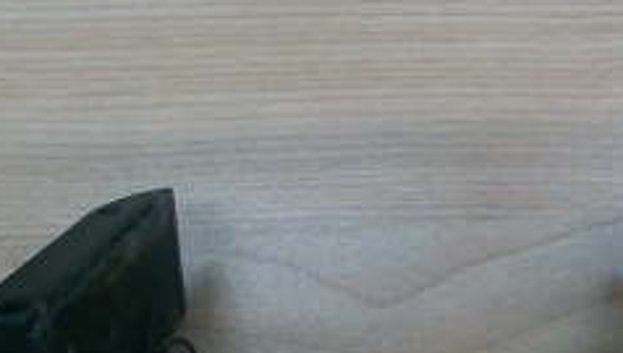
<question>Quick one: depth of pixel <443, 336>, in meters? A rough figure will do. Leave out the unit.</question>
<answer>0.10</answer>
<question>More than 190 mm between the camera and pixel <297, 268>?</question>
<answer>nope</answer>
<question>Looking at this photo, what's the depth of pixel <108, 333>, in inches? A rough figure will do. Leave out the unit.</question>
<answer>3</answer>
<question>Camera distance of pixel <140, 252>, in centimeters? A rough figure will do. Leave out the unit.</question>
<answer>8</answer>
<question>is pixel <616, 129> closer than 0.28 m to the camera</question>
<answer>yep</answer>
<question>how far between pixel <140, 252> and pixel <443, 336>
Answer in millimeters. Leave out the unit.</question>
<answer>55</answer>
